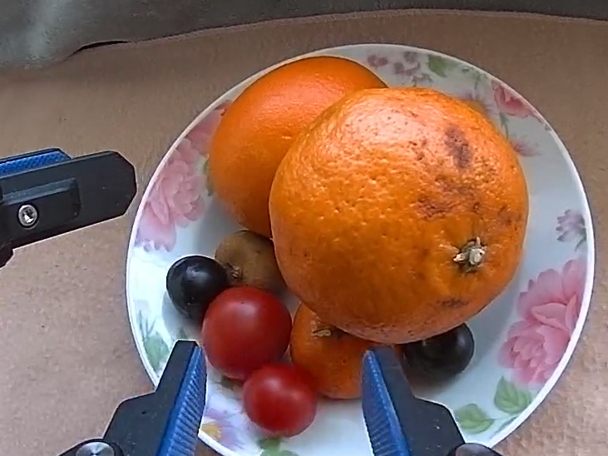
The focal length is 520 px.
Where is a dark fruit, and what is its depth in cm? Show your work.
Location: (194, 279)
Opposite edges: (175, 306), (214, 259)
Span in the image = √((214 − 175)² + (306 − 259)²) = 61 px
Real span ≈ 2.3 cm
Distance from the camera = focal length × real span / span in the image = 520 × 2.3 / 61 = 19.6 cm
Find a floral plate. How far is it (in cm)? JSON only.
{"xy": [526, 332], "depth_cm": 15.7}
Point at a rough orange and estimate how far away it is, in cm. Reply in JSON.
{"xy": [323, 350], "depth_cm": 16.3}
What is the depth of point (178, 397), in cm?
9.8
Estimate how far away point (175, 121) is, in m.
0.269
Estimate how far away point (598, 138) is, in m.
0.194
